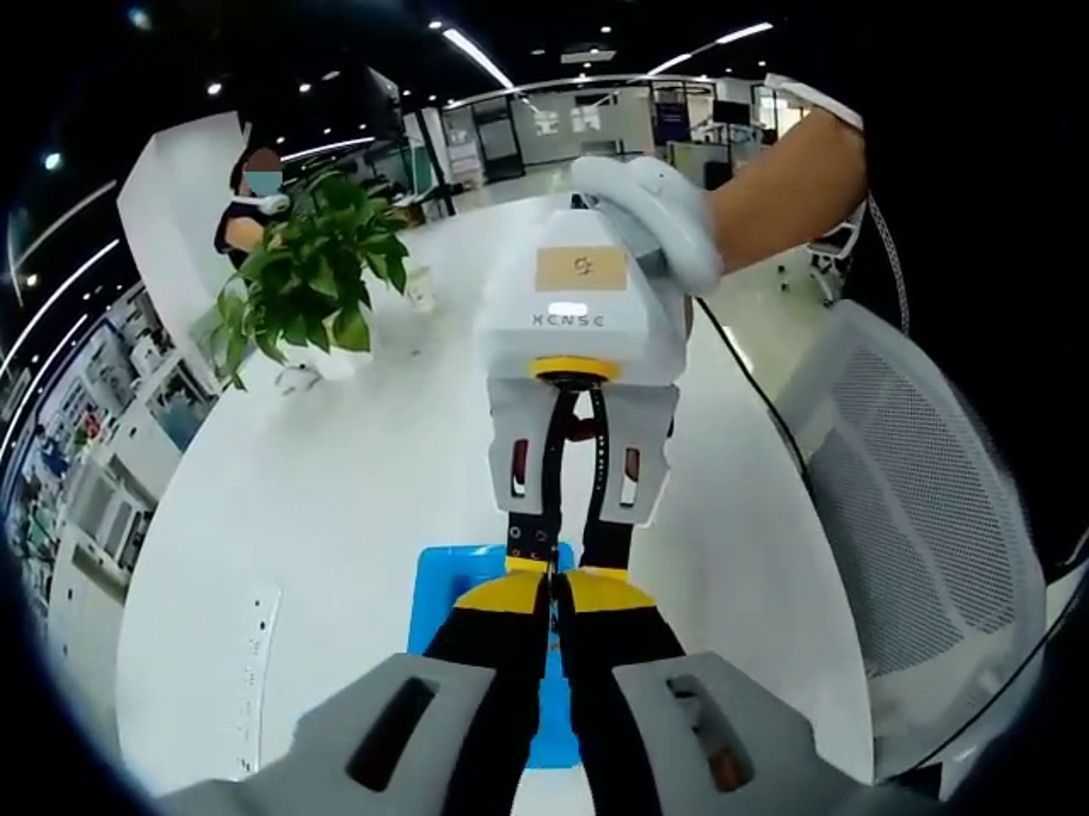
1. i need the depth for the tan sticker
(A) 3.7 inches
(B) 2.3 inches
A
